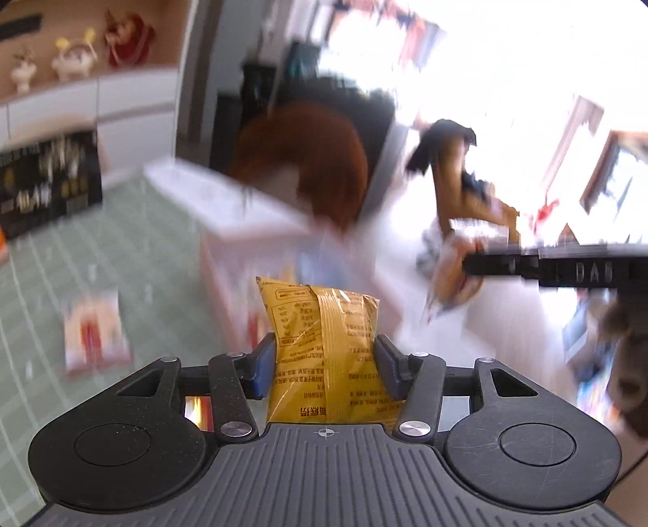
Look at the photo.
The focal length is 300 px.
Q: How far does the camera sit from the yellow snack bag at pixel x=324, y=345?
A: Around 12.6cm
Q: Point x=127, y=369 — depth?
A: Around 27.2cm
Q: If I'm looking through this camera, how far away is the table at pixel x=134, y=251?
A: Around 41.3cm
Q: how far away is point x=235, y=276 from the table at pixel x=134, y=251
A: Around 18.5cm
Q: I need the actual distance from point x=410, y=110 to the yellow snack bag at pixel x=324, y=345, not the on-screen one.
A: Around 235.6cm
